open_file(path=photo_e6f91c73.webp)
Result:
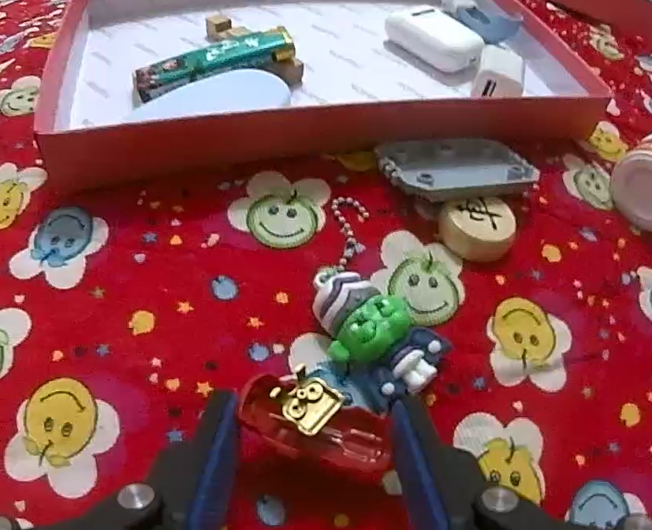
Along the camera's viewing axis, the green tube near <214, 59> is 21.2cm out.
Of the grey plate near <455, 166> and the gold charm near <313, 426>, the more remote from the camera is the grey plate.
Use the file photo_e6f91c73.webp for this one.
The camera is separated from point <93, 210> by 17.5cm.
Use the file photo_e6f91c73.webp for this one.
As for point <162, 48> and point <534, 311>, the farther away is point <162, 48>.
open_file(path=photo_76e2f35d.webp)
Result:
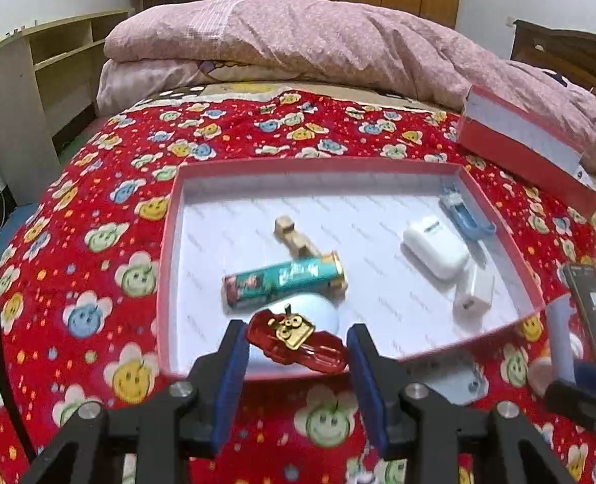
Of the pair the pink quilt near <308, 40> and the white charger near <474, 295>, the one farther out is the pink quilt.
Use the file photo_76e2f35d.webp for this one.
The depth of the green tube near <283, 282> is 20.0cm.
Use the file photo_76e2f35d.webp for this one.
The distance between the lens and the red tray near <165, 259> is 19.2cm.
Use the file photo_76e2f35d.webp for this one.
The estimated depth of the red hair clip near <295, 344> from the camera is 11.1cm.
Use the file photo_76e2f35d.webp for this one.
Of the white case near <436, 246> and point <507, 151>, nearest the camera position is the white case near <436, 246>.
